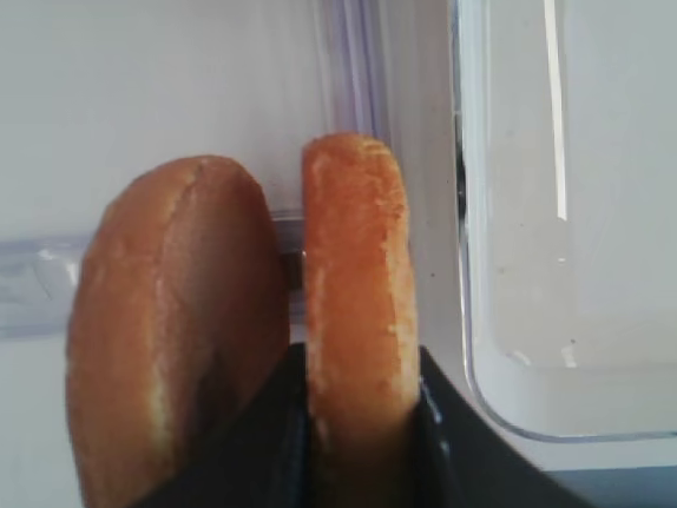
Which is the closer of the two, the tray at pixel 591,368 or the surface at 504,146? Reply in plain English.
It looks like the surface at 504,146 is nearer.

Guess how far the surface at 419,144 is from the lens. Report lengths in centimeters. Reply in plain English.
16.6 centimetres, roughly.

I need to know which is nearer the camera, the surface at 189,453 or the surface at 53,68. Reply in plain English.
The surface at 189,453 is nearer the lens.

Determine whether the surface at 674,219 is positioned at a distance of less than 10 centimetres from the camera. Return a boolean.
false

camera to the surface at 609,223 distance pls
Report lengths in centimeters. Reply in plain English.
Approximately 17.3 centimetres.

